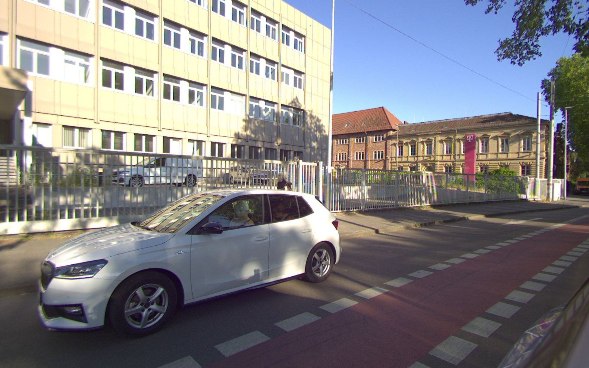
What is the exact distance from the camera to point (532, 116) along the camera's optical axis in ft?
153

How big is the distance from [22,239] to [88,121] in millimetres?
19200

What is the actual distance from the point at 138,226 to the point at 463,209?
54.0 ft

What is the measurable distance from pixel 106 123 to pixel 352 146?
52.3m

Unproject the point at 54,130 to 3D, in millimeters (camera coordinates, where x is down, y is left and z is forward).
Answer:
(-3349, 16322, 21070)

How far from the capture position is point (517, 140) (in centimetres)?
4666

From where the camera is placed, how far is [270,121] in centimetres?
3534

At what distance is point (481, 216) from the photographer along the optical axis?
1432 centimetres

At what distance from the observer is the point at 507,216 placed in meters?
14.2

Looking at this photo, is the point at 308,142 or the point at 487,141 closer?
the point at 308,142

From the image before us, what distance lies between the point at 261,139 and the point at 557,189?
93.2 feet

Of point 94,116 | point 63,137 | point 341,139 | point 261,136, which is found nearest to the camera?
point 94,116

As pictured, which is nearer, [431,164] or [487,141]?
[487,141]

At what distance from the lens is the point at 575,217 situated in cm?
1399

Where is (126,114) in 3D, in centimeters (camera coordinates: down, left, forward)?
(-508, 1307, 2433)

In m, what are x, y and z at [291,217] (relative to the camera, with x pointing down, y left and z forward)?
(0.54, -0.01, 4.70)

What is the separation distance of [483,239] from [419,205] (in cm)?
811

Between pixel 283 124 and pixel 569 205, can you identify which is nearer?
pixel 569 205

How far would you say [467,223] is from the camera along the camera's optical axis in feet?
37.6

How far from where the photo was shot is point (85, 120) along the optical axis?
73.3 ft

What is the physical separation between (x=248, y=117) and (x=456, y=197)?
21.6m

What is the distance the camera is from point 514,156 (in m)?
46.8

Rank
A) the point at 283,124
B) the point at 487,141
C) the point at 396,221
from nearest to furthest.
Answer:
the point at 396,221 → the point at 283,124 → the point at 487,141
